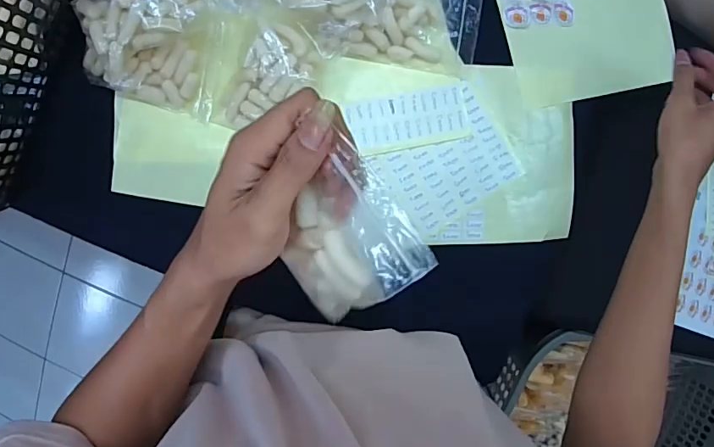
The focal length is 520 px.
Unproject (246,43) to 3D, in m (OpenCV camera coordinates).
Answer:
(-0.096, -0.157, 0.433)

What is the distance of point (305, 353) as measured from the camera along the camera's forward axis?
35.6cm

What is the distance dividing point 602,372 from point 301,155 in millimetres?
296

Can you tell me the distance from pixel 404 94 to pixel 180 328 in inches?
11.20

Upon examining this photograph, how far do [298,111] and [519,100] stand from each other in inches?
11.43

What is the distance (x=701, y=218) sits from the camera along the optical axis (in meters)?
0.580

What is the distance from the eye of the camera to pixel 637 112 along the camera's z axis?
1.775 feet

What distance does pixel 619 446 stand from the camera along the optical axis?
35.0 cm

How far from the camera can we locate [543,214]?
1.580 feet

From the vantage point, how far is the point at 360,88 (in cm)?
45.9

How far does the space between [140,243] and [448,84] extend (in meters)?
0.327

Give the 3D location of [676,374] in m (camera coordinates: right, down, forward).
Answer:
(0.670, 0.329, 0.909)

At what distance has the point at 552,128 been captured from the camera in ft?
1.567

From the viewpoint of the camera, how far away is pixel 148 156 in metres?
0.460

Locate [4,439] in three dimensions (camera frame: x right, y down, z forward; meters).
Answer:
(-0.235, 0.158, 0.277)

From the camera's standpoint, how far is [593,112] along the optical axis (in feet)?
1.621
